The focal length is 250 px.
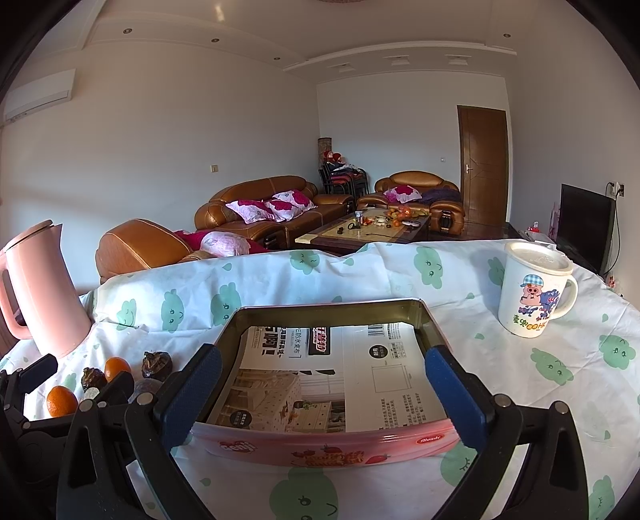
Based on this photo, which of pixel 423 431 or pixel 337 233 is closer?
pixel 423 431

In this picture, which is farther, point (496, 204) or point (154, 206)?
point (496, 204)

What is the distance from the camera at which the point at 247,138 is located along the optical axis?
2840 mm

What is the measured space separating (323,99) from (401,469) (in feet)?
17.048

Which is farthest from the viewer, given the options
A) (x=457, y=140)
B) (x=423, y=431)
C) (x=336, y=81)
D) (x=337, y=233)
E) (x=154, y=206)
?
(x=336, y=81)

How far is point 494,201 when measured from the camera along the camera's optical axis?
3.374 m

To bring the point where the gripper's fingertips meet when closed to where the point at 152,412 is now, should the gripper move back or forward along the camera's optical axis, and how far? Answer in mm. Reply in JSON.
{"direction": "back", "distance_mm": 75}

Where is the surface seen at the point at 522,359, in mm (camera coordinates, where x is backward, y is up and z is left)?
(-190, -91, -217)

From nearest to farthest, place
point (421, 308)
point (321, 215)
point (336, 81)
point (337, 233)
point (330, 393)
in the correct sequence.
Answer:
point (330, 393)
point (421, 308)
point (337, 233)
point (321, 215)
point (336, 81)

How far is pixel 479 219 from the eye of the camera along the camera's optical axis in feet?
11.890

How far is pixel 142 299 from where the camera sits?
309 millimetres

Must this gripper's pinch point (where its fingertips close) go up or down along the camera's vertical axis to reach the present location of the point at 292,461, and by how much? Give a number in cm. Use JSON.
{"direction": "down", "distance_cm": 9.0}

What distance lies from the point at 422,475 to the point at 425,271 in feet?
0.844

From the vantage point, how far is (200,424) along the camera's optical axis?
0.397ft

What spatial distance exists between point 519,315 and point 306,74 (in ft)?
15.523

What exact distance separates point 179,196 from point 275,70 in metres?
2.643

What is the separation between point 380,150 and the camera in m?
3.910

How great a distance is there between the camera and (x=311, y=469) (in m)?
0.133

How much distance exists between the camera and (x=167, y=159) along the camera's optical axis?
1949 millimetres

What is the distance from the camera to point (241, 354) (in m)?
0.248

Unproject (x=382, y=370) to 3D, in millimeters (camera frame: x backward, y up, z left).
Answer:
(-217, -90, -57)

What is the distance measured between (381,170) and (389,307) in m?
4.365

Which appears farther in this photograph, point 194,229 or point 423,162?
point 423,162

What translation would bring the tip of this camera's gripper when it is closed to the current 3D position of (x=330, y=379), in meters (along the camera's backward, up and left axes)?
(-0.083, -0.059, -0.006)

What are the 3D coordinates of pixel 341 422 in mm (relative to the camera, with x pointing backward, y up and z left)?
(-167, -115, -14)

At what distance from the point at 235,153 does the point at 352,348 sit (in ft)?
10.442

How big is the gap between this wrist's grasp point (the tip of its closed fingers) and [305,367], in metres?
0.117
